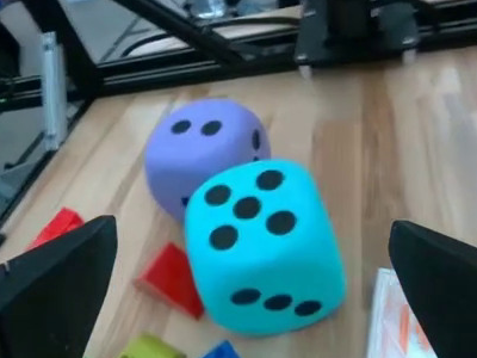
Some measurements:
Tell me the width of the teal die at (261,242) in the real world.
~79 mm
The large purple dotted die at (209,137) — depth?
~286 mm
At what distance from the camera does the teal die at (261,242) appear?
~204 mm
